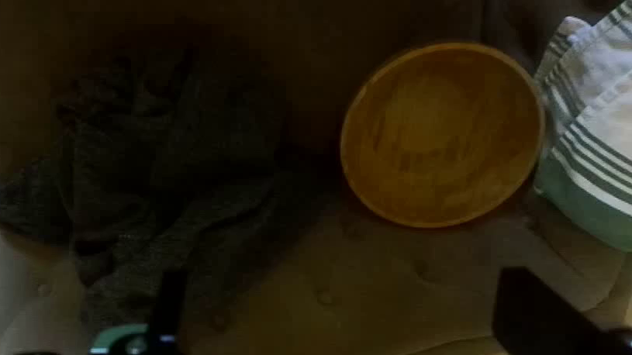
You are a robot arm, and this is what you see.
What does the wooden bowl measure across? 269 mm
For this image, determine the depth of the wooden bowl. 854 mm
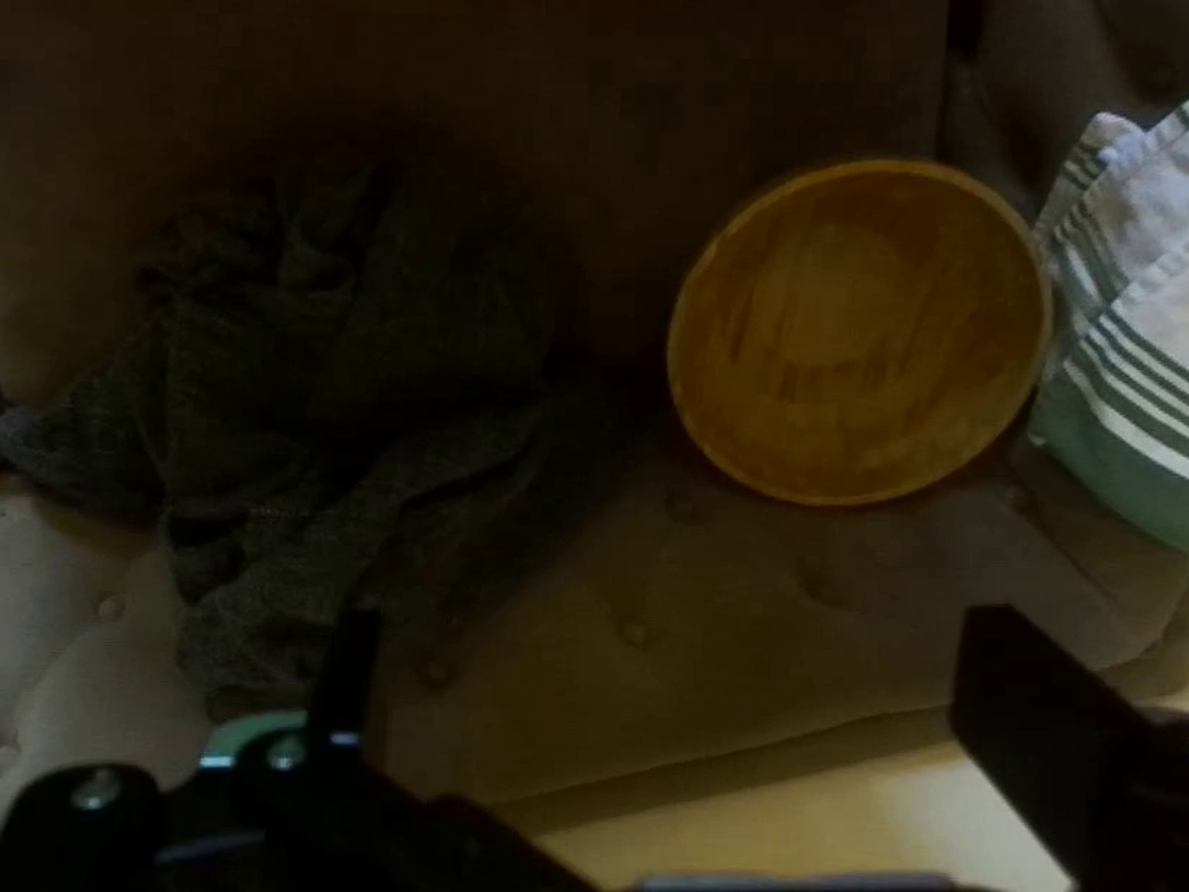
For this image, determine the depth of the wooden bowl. 841 mm
